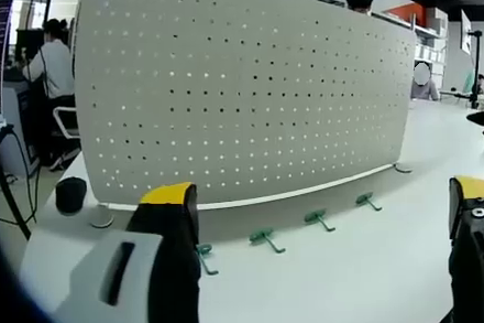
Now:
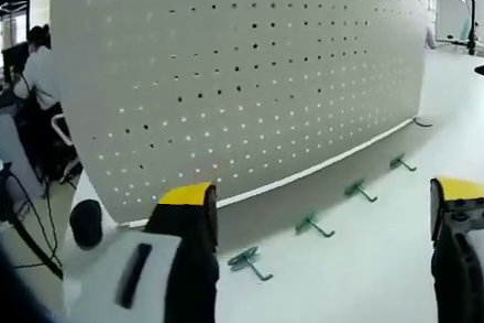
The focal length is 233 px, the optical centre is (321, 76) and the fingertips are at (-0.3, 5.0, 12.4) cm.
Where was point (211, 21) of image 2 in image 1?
[213, 50]
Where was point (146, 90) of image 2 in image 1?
[146, 96]
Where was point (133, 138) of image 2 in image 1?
[128, 132]
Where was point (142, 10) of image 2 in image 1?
[155, 31]
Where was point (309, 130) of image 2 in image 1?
[281, 159]
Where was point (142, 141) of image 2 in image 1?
[134, 137]
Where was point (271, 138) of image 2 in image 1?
[246, 159]
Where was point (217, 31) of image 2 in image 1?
[216, 59]
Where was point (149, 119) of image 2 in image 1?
[143, 120]
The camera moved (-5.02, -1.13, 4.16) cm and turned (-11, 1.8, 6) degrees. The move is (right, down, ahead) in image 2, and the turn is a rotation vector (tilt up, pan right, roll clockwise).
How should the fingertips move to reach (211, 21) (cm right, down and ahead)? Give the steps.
Match in image 1: (213, 50)
Lens distortion: too large to triangulate
Estimated depth ≈ 24.3 cm
Right of the camera ≈ -12.7 cm
Down from the camera ≈ -6.3 cm
From the fingertips = (right, down, depth) - fingertips = (-12.7, -6.3, 24.3) - (-0.3, 5.0, 12.4) = (-12.4, -11.3, 11.9) cm
Between the fingers? no
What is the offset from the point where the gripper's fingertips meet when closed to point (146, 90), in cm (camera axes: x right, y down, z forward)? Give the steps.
Match in image 1: (146, 96)
Lens distortion: too large to triangulate
Estimated depth ≈ 20.9 cm
Right of the camera ≈ -19.8 cm
Down from the camera ≈ 1.6 cm
From the fingertips = (right, down, depth) - fingertips = (-19.8, 1.6, 20.9) - (-0.3, 5.0, 12.4) = (-19.5, -3.4, 8.5) cm
Between the fingers? no
